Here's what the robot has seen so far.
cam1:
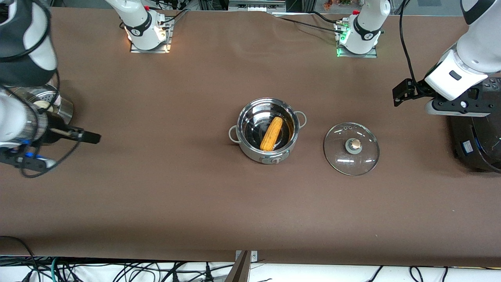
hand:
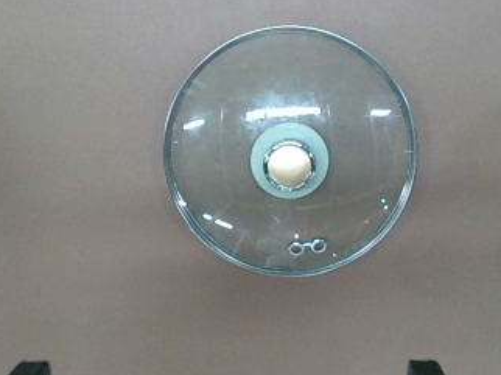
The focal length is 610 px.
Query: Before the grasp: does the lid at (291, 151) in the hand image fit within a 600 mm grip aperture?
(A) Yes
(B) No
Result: A
